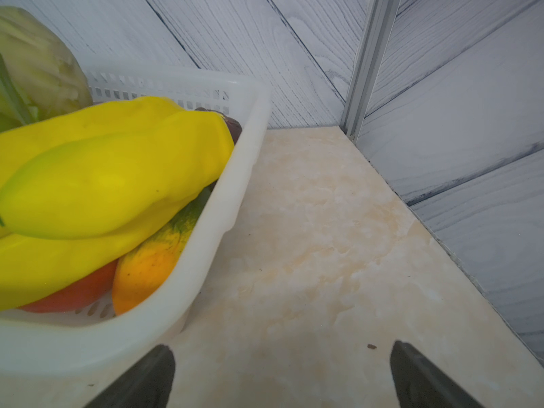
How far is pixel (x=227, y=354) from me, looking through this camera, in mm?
158 mm
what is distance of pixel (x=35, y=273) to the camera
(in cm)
10.6 cm
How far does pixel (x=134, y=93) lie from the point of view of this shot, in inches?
10.9 in
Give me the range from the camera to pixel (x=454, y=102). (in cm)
29.5 cm
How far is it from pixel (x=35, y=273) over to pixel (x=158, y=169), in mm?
68 mm
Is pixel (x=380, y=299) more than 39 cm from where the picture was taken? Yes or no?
no
